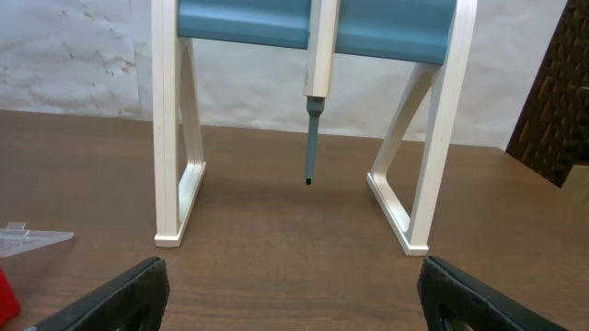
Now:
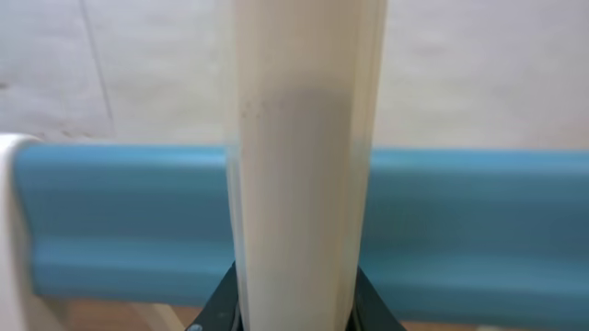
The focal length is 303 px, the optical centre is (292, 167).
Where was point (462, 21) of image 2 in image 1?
out of view
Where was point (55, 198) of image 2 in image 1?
out of view
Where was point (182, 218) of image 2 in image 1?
out of view
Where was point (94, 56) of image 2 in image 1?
out of view
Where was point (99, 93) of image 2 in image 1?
out of view
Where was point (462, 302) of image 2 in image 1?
[379, 43]
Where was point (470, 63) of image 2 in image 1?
out of view
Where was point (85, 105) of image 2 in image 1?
out of view
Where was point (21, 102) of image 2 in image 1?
out of view
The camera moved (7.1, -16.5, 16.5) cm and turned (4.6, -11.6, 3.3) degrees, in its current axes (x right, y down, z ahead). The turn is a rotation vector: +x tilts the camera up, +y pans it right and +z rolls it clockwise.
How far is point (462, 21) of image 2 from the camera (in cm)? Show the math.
In image 1: out of view, so can't triangulate
Depth by eye: about 33.1 cm
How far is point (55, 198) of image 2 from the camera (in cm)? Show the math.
In image 1: out of view, so can't triangulate
Depth by eye: about 13.6 cm
